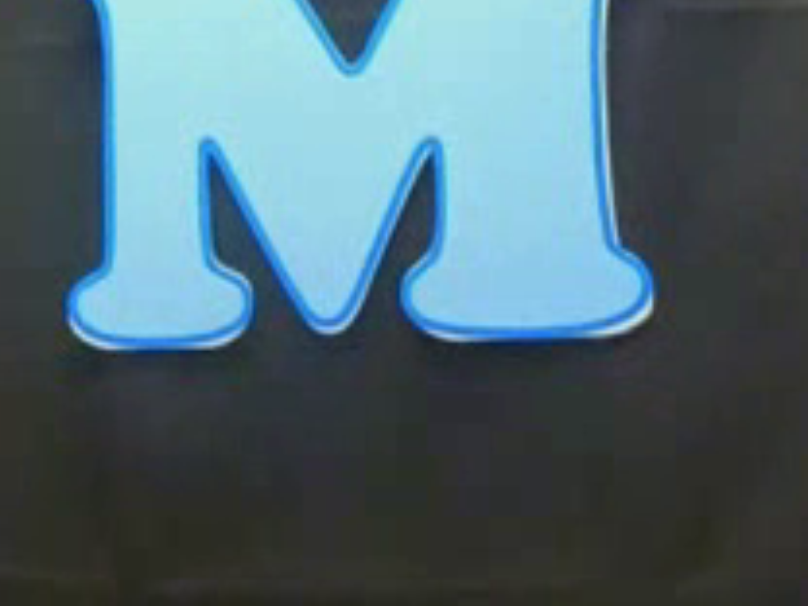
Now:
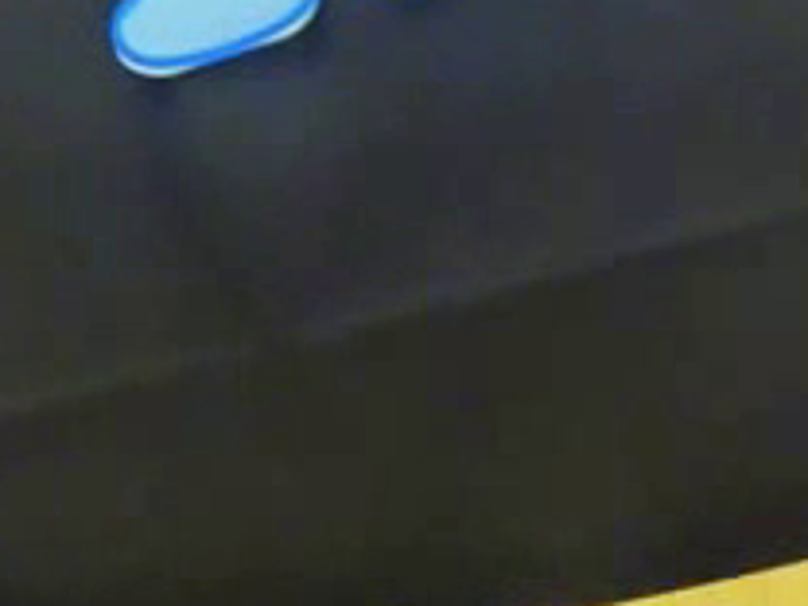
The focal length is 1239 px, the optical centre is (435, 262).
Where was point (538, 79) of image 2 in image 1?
[410, 434]
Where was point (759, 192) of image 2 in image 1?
[559, 557]
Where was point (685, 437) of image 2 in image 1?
out of view
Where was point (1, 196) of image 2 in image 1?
out of view
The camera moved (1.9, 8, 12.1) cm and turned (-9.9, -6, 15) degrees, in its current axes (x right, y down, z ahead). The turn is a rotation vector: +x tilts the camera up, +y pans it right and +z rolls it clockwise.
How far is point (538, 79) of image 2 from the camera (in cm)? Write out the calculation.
In image 1: (410, 434)
Lens distortion: too large to triangulate
Estimated depth ≈ 60.7 cm
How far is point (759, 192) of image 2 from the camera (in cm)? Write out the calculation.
In image 1: (559, 557)
Lens distortion: too large to triangulate
Estimated depth ≈ 60.9 cm
